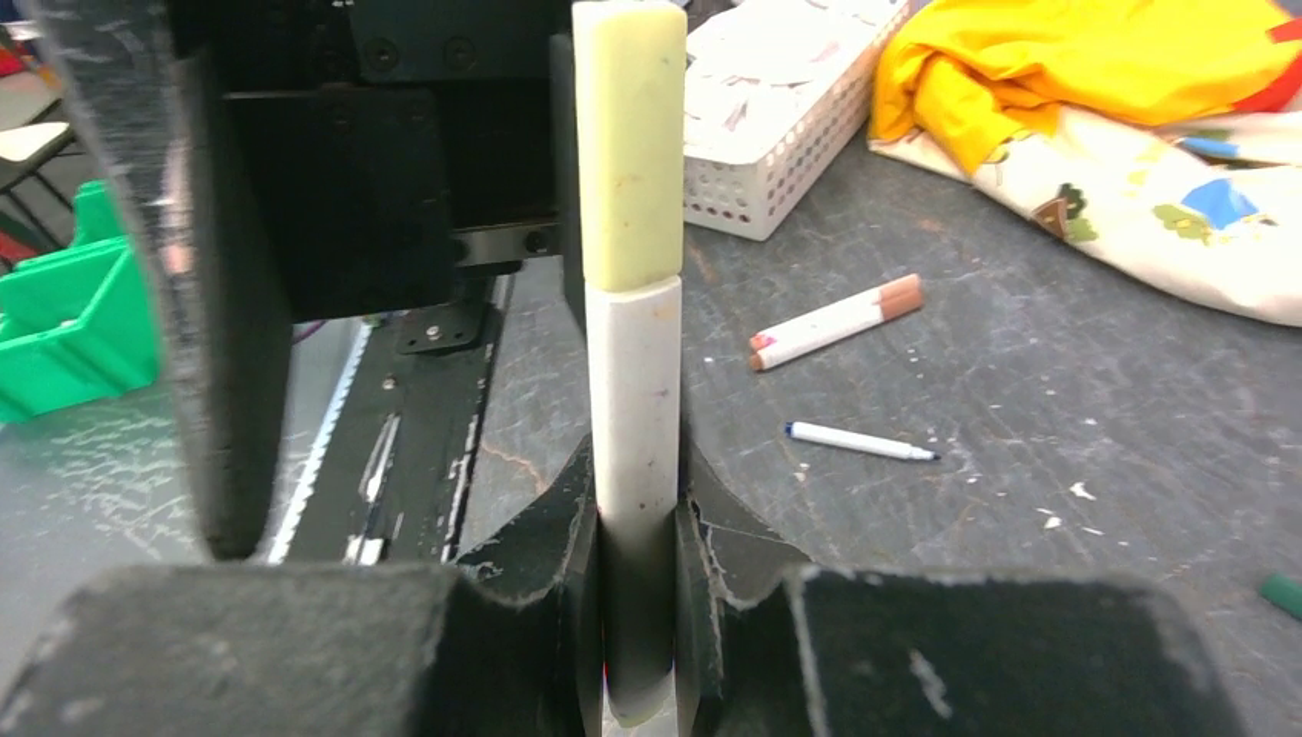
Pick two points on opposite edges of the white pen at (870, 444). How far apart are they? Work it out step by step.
Real span ≈ 8.7 cm
Edge pixels: (784, 427), (938, 458)
Apparent span = √((938 − 784)² + (458 − 427)²) = 157 px
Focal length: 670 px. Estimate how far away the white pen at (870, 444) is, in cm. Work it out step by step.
Depth = focal length × real span / apparent span = 670 × 8.7 / 157 = 37.1 cm
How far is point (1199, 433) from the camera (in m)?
0.347
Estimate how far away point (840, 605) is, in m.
0.033
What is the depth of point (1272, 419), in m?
0.344
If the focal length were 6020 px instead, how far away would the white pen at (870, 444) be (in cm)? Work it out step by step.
Depth = focal length × real span / apparent span = 6020 × 8.7 / 157 = 333.6 cm
